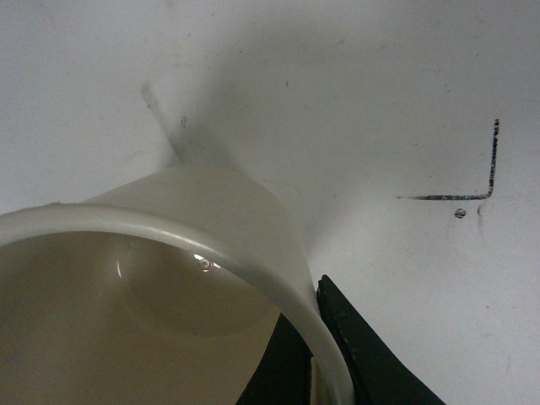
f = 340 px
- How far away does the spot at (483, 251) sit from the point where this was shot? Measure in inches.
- 6.4 in
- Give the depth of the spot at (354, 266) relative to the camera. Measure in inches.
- 6.8 in
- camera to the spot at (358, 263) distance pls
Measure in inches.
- 6.8 in
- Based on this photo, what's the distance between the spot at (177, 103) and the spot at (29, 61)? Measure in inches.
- 3.5 in
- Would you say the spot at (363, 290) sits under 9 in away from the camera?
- yes
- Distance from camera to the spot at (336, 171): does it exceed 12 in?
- no
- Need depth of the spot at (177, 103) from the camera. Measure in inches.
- 6.8 in
